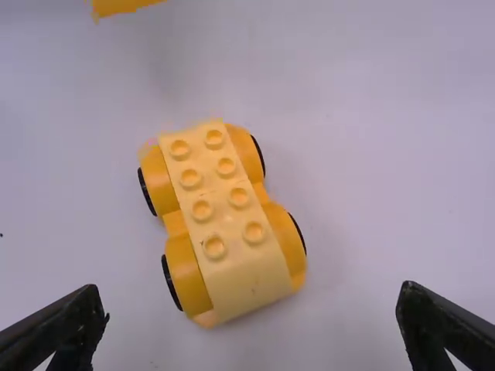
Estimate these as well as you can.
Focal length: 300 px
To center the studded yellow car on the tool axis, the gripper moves one centimetre to the left and one centimetre up.
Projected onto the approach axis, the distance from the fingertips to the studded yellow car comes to three centimetres.
